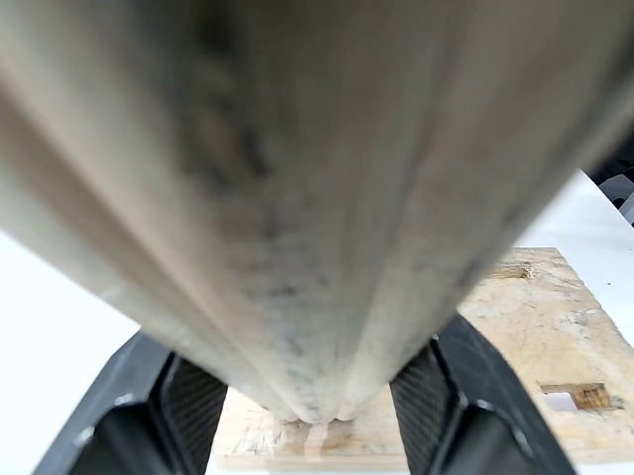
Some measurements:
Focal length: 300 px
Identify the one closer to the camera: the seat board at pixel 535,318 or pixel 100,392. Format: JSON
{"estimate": "pixel 100,392"}
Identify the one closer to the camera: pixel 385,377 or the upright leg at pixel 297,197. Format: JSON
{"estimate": "upright leg at pixel 297,197"}
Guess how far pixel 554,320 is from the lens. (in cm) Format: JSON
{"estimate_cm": 13.0}
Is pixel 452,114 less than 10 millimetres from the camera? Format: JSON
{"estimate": false}
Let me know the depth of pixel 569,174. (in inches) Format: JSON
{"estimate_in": 1.5}
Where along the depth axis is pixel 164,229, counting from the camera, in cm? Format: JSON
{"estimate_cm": 3.8}
